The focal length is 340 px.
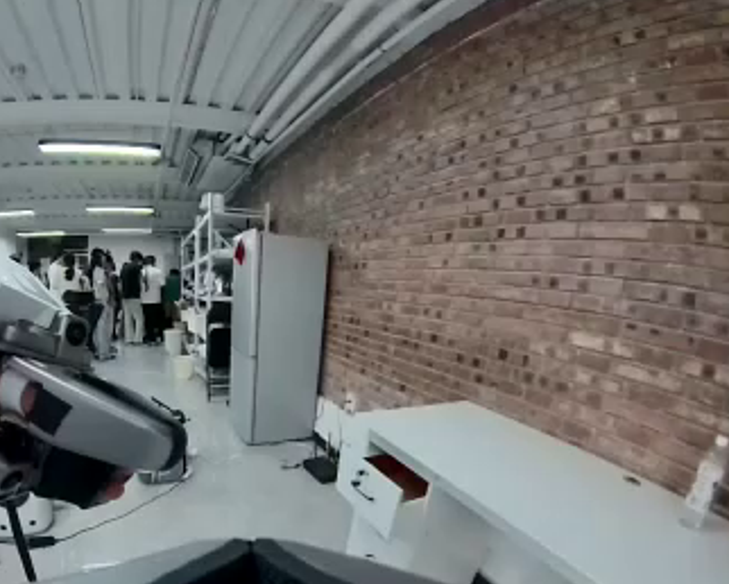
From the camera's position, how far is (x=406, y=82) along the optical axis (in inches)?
74.48

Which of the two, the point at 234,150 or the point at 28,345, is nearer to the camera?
the point at 28,345

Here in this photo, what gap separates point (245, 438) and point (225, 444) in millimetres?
155

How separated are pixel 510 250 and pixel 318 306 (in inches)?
53.07

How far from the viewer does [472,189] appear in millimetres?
1536

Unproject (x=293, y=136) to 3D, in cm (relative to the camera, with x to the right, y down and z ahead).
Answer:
(-57.0, -140.5, 301.9)

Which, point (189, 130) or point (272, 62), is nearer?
point (272, 62)

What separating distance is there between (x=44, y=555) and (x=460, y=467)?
157.7 centimetres

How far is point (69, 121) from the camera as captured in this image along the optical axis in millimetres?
2334

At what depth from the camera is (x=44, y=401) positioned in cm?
10.3

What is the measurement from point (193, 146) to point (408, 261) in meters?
3.115

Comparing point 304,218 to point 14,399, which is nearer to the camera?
point 14,399

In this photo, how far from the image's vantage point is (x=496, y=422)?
4.039ft

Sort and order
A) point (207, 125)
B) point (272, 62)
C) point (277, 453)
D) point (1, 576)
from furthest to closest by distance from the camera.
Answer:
point (207, 125) → point (272, 62) → point (277, 453) → point (1, 576)

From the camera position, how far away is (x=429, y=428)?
110.5 cm

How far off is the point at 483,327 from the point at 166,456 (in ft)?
4.718

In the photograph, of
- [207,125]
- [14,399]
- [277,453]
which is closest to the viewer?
[14,399]

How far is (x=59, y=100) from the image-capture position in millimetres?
2265

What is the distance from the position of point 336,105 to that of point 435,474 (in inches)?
99.34

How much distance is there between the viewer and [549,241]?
1245 mm

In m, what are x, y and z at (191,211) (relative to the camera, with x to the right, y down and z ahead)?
(-2.414, -1.266, 4.582)

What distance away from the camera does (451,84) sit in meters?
1.633

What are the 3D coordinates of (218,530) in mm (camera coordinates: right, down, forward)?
(-604, 1070, 1191)
